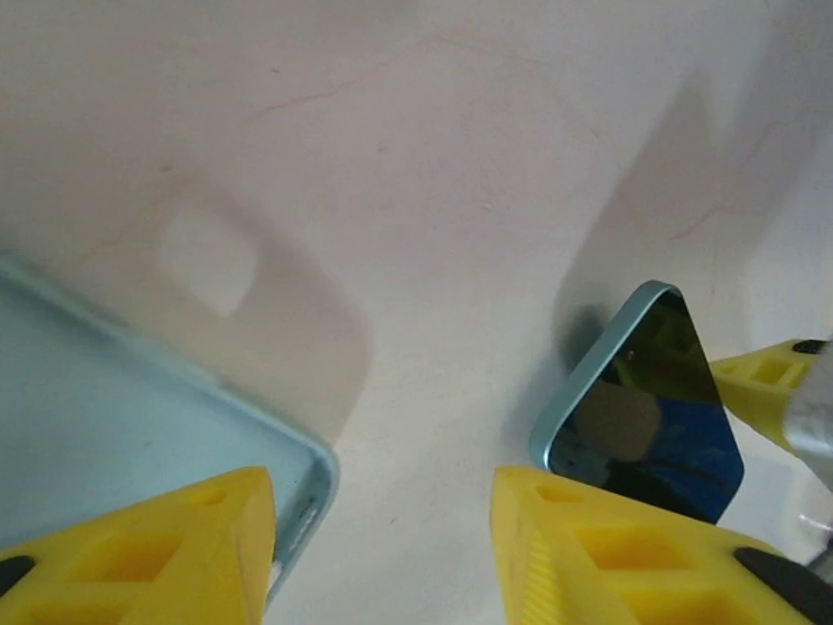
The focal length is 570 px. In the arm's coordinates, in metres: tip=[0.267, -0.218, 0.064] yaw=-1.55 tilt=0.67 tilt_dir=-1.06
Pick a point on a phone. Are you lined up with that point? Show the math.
Phone: pixel (636, 428)
Where the gripper would land, going straight down: (271, 415)
Error right in the picture ≈ 0.124 m
Error up in the picture ≈ -0.030 m
Picture right, in the arm's axes = (cos(yaw), sin(yaw)) = (cos(-1.55), sin(-1.55)) = (0.021, -1.000)
Picture up, in the arm's axes = (-sin(yaw), cos(yaw)) = (1.000, 0.021)
Move = error right × picture right + error up × picture up = 0.124 × (0.021, -1.000) + (-0.030) × (1.000, 0.021) = (-0.027, -0.125) m
Goal = tip + move = (0.267, -0.218) + (-0.027, -0.125) = (0.240, -0.343) m
Distance to move = √((-0.027)² + (-0.125)²) = 0.128 m
Lined up (within 0.02 m)? 0.128 ≥ 0.02, so no
